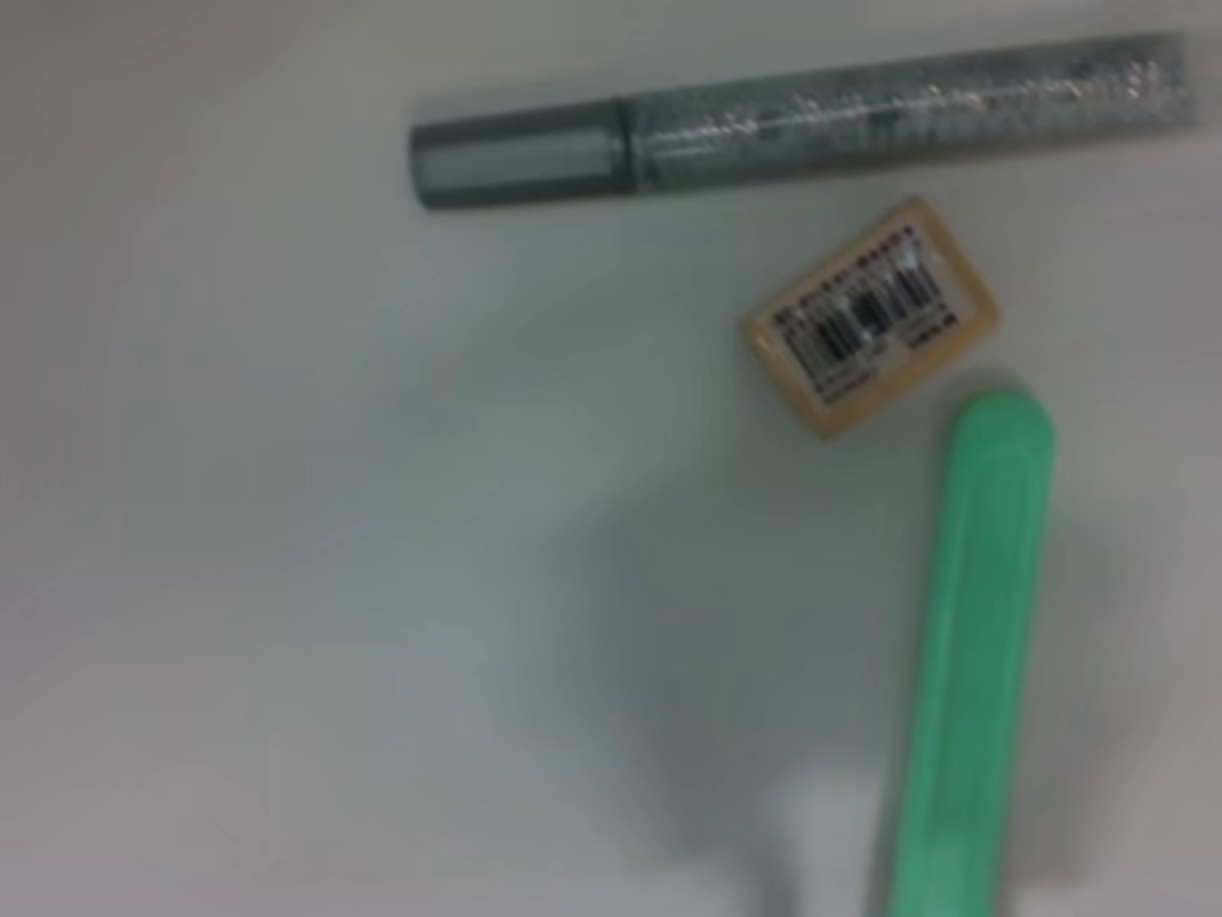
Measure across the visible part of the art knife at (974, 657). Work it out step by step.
Actual size: about 1.5 cm
Opposite edges: (925, 650), (1023, 664)
Apparent size = sqrt((1023 - 925)^2 + (664 - 650)^2) = 99 px
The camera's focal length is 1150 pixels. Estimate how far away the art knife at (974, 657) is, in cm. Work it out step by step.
Distance = focal length * actual size / apparent size = 1150 * 1.5 / 99 = 17.4 cm
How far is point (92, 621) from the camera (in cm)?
19.1
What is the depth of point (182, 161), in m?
0.18
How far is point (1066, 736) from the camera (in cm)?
18.3
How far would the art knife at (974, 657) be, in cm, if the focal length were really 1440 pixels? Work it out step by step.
Distance = focal length * actual size / apparent size = 1440 * 1.5 / 99 = 21.8 cm
